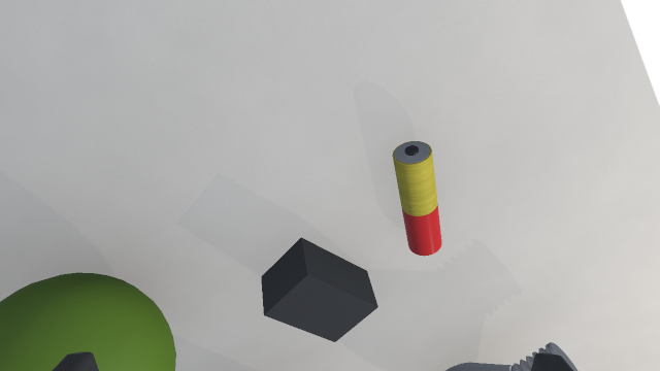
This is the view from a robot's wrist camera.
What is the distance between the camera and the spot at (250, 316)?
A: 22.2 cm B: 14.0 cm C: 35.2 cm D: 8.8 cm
A: 22.2 cm
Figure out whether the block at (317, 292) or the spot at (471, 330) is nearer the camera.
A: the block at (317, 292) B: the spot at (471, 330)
A: the block at (317, 292)
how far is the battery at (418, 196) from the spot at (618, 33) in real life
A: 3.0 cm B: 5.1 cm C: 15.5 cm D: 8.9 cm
D: 8.9 cm
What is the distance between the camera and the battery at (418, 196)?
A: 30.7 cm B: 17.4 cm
B: 17.4 cm
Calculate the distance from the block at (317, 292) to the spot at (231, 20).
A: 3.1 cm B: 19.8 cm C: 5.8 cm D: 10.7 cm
D: 10.7 cm
